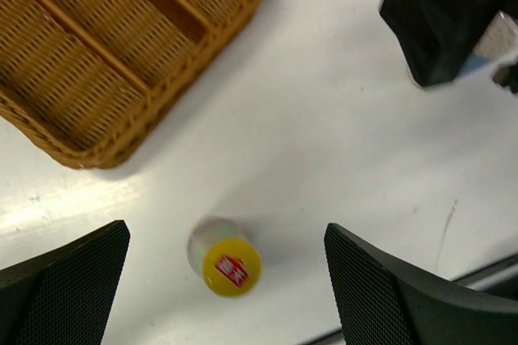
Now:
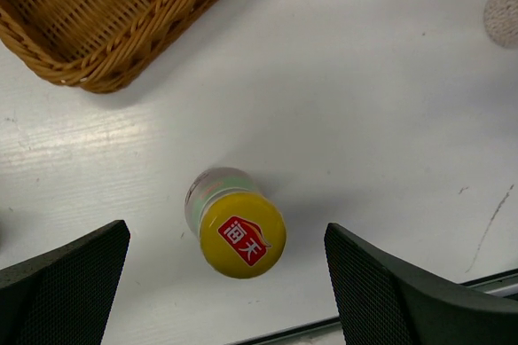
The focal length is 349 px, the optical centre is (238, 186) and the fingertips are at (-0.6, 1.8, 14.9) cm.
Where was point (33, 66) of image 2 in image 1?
[56, 157]
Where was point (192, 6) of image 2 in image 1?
[175, 94]
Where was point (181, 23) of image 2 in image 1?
[166, 107]
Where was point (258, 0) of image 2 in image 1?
[226, 81]
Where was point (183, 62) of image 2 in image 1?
[171, 136]
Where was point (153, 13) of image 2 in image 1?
[146, 106]
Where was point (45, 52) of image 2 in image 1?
[65, 145]
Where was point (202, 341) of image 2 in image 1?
out of view
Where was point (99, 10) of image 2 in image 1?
[101, 103]
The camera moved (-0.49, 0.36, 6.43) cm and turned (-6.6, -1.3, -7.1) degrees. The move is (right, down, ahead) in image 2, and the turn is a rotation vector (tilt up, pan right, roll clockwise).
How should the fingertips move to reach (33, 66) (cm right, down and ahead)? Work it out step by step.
In image 1: (56, 157)
Lens distortion: small
With the camera's turn undone = (56, 157) rotated by (6.6, 1.3, 7.1) degrees = (70, 94)
Disparity in x = 70 − 33 = 37 px
Pixels from centre = 70 − 238 = -168 px
Depth = (focal length × move right − pixels from centre × move ahead) ÷ disparity = (349 × (-0.49) − (-168) × 6.43) ÷ 37 = (-171.01 − (-1080.24)) ÷ 37 = 909.23 ÷ 37 = 24.6 cm
Right of the camera ≈ -14.7 cm
Down from the camera ≈ -8.6 cm
From the fingertips = (right, down, depth) − fingertips = (-14.7, -8.6, 24.6) − (-0.6, 1.8, 14.9) = (-14.1, -10.4, 9.7) cm
If I closed now, would that point be between the fingertips? no
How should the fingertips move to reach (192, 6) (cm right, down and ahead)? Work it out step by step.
In image 1: (175, 94)
Lens distortion: small
With the camera's turn undone = (175, 94) rotated by (6.6, 1.3, 7.1) degrees = (196, 43)
Disparity in y = 43 − 6 = 37 px
Pixels from centre = 43 − 186 = -143 px
Depth = (focal length × move down − pixels from centre × move ahead) ÷ disparity = (349 × 0.36 − (-143) × 6.43) ÷ 37 = (125.64 − (-919.49)) ÷ 37 = 1045.13 ÷ 37 = 28.2 cm
Right of the camera ≈ -3.7 cm
Down from the camera ≈ -14.8 cm
From the fingertips = (right, down, depth) − fingertips = (-3.7, -14.8, 28.2) − (-0.6, 1.8, 14.9) = (-3.1, -16.6, 13.3) cm
If I closed now, would that point be between the fingertips? no
